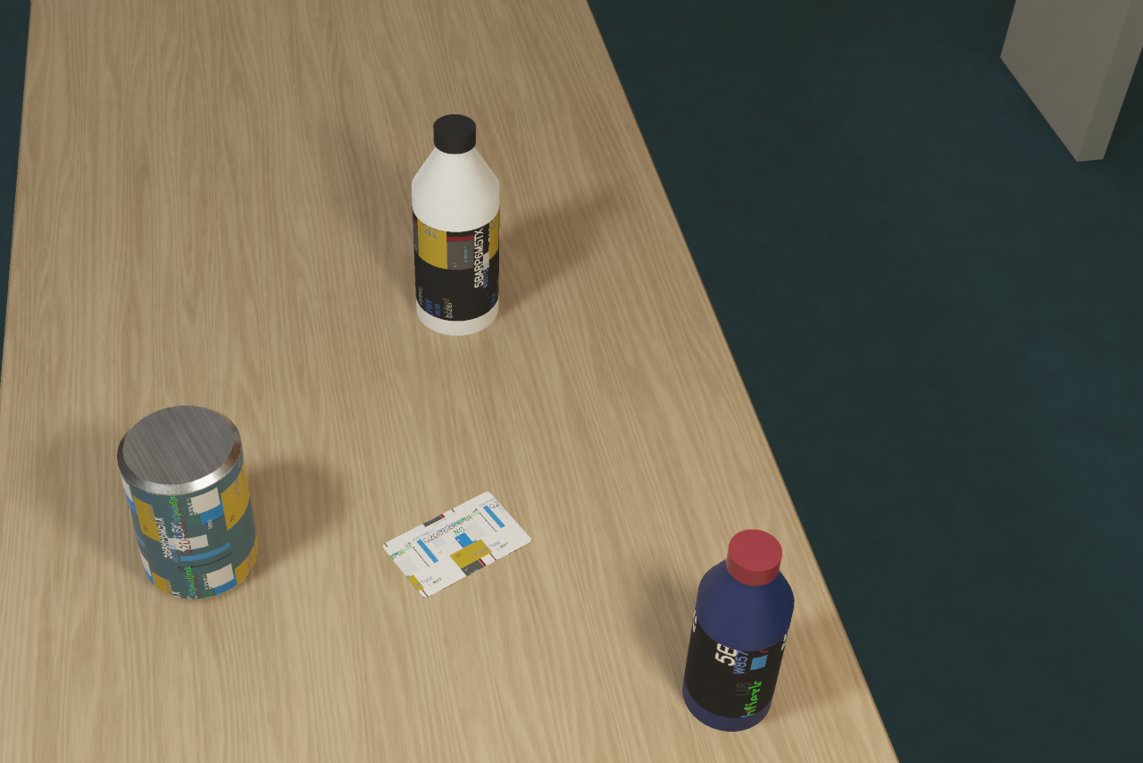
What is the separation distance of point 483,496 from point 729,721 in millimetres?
240

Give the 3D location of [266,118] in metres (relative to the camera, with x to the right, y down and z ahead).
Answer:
(-0.272, -0.235, 1.353)

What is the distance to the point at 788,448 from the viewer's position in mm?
2254

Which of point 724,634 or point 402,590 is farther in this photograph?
point 402,590

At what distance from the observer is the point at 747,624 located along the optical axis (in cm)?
85.0

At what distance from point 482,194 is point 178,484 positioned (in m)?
0.32

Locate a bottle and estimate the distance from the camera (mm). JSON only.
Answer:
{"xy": [738, 634], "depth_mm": 852}

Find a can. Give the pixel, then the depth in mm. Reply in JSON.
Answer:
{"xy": [189, 500], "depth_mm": 904}

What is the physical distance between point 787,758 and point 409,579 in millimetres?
268

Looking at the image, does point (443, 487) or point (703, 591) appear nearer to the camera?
point (703, 591)

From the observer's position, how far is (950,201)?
2702 millimetres

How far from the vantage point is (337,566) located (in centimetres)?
99.7

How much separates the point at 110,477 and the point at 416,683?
0.904 feet

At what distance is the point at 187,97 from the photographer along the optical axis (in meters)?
1.37

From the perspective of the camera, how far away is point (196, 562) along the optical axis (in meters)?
0.94

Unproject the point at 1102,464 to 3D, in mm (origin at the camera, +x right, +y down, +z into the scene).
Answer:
(791, 123, 2257)

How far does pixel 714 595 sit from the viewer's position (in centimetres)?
85.7

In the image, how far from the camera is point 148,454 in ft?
3.00

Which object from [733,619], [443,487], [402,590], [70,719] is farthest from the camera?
[443,487]
